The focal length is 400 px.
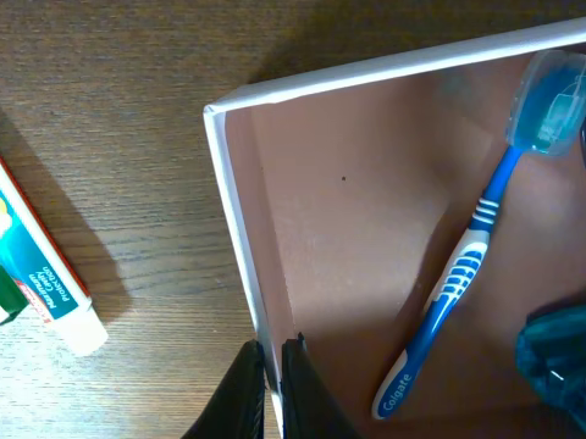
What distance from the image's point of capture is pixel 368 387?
0.213 meters

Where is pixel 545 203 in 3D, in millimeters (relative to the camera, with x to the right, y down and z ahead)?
(110, -7, 178)

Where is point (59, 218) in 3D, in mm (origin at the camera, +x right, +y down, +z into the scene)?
(-109, 0, 180)

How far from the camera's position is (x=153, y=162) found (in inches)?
6.77

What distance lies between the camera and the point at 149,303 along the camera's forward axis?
0.197m

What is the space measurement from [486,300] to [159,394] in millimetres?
180

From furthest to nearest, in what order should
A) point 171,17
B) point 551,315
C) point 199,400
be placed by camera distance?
point 199,400 → point 551,315 → point 171,17

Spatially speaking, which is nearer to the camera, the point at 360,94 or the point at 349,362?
the point at 360,94

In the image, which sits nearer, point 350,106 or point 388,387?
point 350,106

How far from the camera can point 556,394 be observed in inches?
7.00

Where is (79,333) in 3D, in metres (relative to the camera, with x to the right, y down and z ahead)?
(-0.100, 0.053, 0.180)

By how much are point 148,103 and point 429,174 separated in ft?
0.403

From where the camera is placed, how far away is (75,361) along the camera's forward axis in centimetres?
20.9

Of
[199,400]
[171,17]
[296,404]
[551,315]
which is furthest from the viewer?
[199,400]

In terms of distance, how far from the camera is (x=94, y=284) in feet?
0.631

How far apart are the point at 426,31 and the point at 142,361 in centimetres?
20.8

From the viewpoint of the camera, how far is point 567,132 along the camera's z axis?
131mm

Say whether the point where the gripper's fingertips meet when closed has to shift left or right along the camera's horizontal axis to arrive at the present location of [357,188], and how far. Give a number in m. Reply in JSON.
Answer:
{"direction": "right", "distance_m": 0.033}

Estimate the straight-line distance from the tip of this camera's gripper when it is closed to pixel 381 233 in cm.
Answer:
10.2

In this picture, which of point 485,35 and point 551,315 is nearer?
point 485,35

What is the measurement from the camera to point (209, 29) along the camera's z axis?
6.08 inches

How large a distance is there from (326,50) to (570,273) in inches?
5.98

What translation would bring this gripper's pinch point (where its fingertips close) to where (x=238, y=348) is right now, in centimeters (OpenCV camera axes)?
(-2.3, 3.4, 11.2)

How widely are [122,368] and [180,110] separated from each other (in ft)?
0.469

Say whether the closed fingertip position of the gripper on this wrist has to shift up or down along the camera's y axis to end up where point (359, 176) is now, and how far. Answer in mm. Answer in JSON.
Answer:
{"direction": "up", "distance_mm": 53}

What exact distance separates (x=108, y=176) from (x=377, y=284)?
5.29 inches

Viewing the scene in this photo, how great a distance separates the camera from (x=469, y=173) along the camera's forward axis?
6.77 inches
